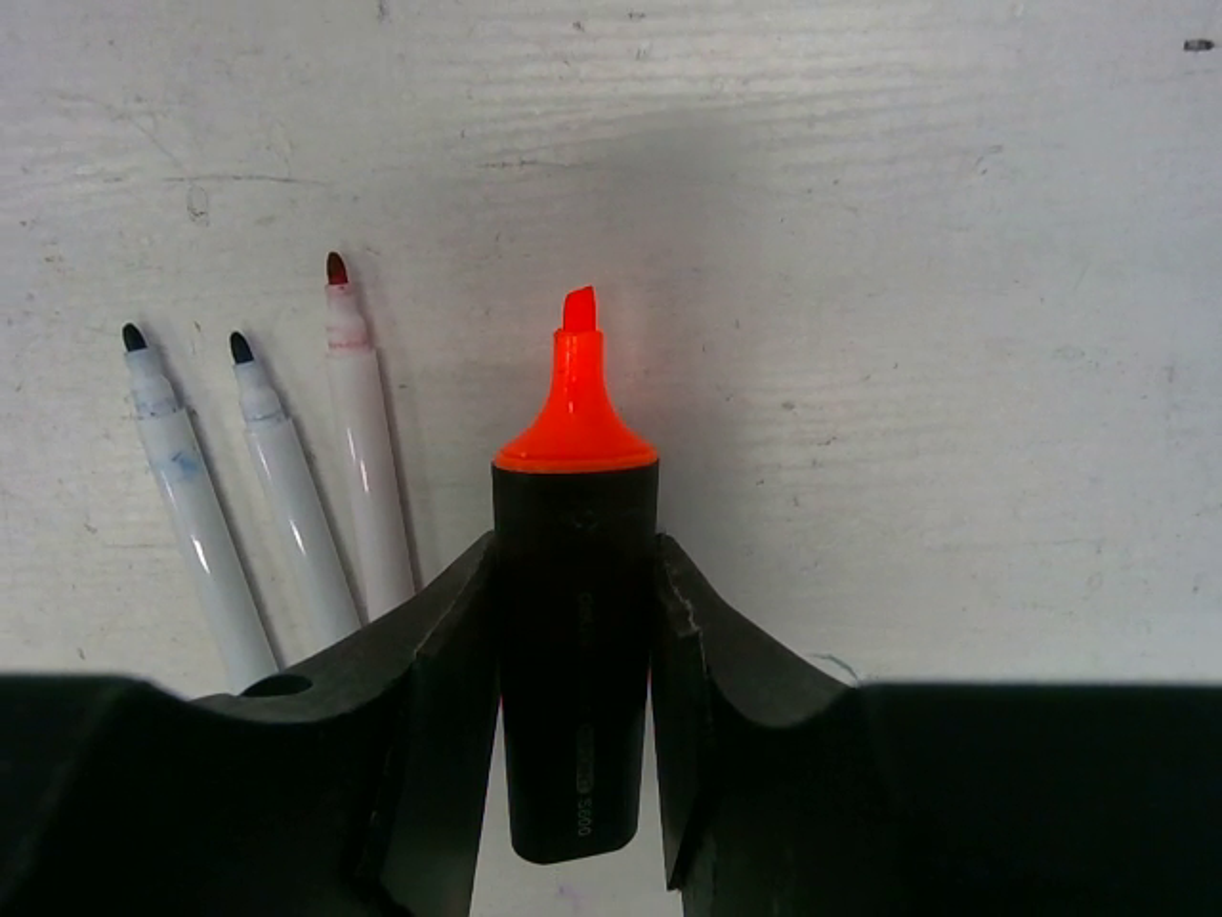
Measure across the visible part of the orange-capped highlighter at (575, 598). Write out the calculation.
Actual span ≈ 10.3 cm
Opposite edges: (575, 291), (575, 856)
Span in the image = 856 - 291 = 565 px
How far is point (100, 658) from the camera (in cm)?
16.8
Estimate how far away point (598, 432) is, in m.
0.128
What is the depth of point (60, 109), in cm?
12.7
